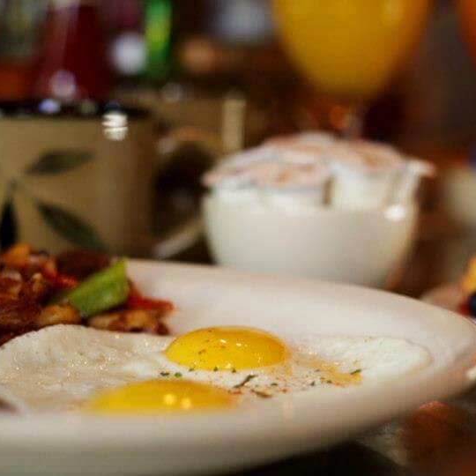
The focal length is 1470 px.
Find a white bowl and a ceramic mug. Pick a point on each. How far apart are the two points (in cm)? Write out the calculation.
White bowl: at (313, 241), depth ≈ 61.3 cm
Ceramic mug: at (27, 176), depth ≈ 62.5 cm
Difference in the image plane ≈ 12.4 cm
Depth difference = 62.5 - 61.3 = 1.2 cm
Distance = sqrt(difference in the image plane^2 + depth difference^2) = sqrt(12.4^2 + 1.2^2) = 12.5 cm
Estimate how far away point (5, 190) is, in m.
0.623
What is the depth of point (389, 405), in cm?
39.0
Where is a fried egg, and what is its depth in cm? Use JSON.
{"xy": [179, 368], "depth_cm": 47.9}
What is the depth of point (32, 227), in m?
0.627
